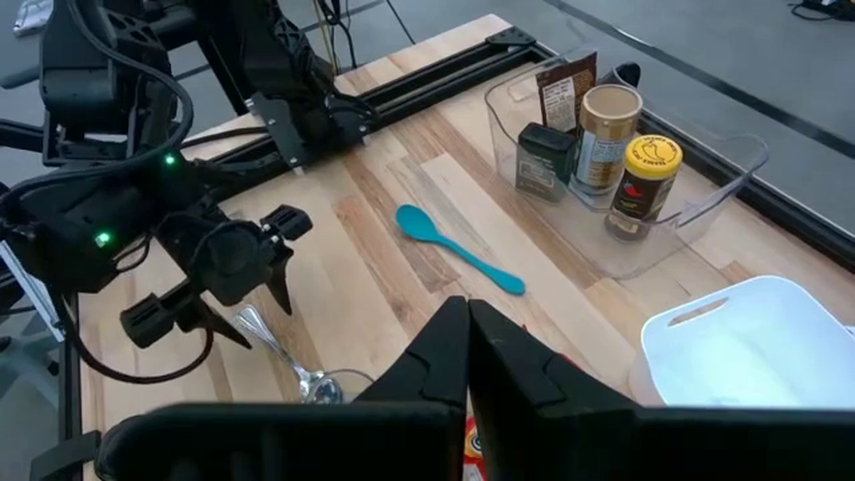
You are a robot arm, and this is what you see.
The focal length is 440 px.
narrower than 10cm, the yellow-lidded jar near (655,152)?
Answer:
yes
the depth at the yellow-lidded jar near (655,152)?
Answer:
39.7cm
